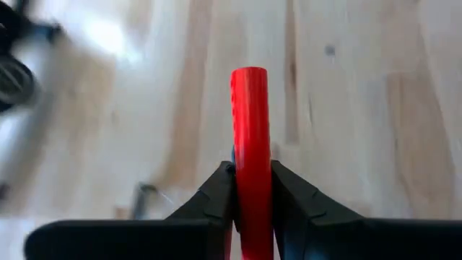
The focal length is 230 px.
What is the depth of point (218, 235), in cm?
4.4
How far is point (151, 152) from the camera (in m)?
0.226
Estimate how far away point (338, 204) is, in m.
0.066
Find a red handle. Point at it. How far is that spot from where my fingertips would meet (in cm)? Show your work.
Where the fingertips would meet: at (254, 173), depth ≈ 11.0 cm
Red handle: at (249, 81), depth ≈ 8.6 cm
Forward = object depth - fingertip depth = 8.6 - 11.0 = -2.4 cm
Right of the fingertips ≈ -0.4 cm
Down from the fingertips ≈ -3.7 cm
Straight-line distance = √(forward² + right² + down²) = √((-2.4)² + (-0.4)² + (-3.7)²) = 4.4 cm
